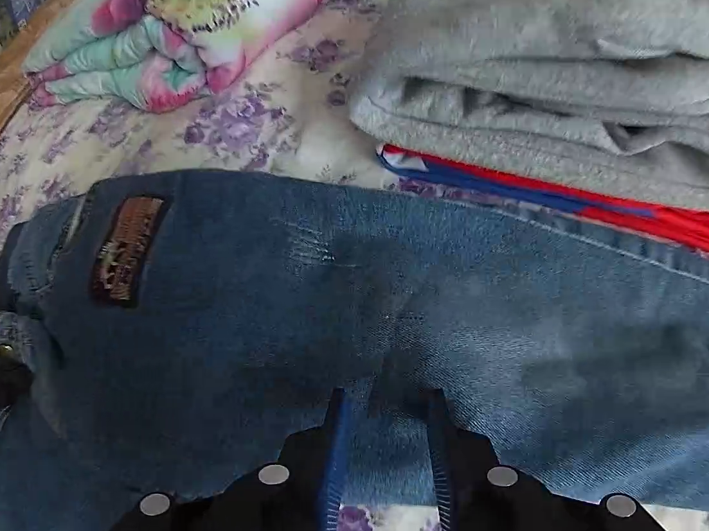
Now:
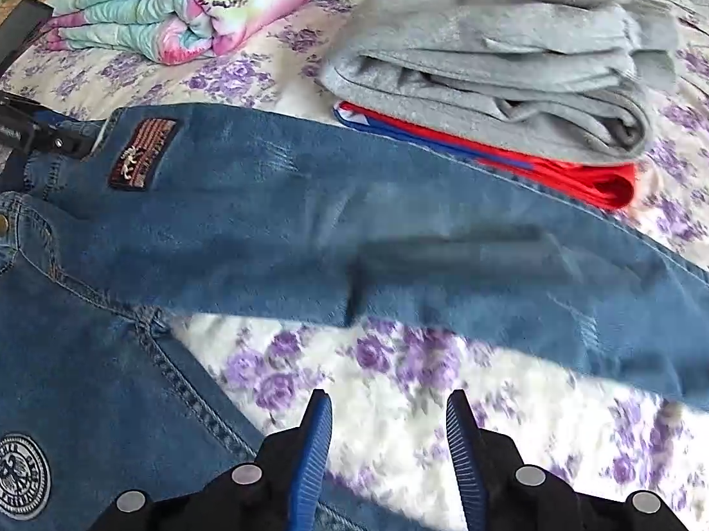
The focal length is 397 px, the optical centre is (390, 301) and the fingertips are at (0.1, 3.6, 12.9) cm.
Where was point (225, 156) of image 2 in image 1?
[234, 247]
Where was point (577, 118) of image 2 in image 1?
out of view
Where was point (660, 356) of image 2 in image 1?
out of view
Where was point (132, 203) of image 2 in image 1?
[118, 322]
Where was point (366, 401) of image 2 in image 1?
out of view
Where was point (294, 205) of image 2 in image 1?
[335, 314]
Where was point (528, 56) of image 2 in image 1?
[655, 63]
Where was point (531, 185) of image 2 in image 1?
[664, 259]
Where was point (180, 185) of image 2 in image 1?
[178, 295]
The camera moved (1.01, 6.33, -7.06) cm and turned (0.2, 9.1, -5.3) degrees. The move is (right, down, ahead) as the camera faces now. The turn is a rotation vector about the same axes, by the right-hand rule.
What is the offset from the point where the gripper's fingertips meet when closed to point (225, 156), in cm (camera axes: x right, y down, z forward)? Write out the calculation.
In image 1: (234, 247)
Lens distortion: too large to triangulate
Estimated depth ~ 21.2 cm
Right of the camera ~ -9.9 cm
Down from the camera ~ -8.7 cm
Offset = (right, down, depth) - fingertips = (-9.9, -8.7, 21.2) - (0.1, 3.6, 12.9) = (-10.0, -12.3, 8.3) cm
Between the fingers? no
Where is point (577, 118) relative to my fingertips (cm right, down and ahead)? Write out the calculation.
In image 1: out of view, so can't triangulate
Estimated depth ~ 21.5 cm
Right of the camera ~ 12.0 cm
Down from the camera ~ -11.8 cm
Offset = (right, down, depth) - fingertips = (12.0, -11.8, 21.5) - (0.1, 3.6, 12.9) = (11.9, -15.4, 8.6) cm
Between the fingers? no
